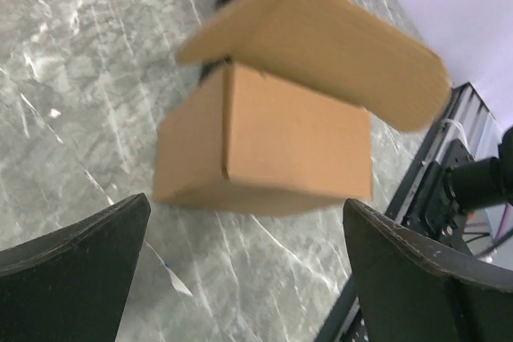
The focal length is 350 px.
<question>How far ahead along the tool axis is the cardboard @ (260, 144) from the TCP in m?</question>
<answer>0.041</answer>
<question>How far left or right should I steer the arm to line up with the cardboard @ (260, 144) in m? Count right as positive.</question>
<answer>+0.007</answer>
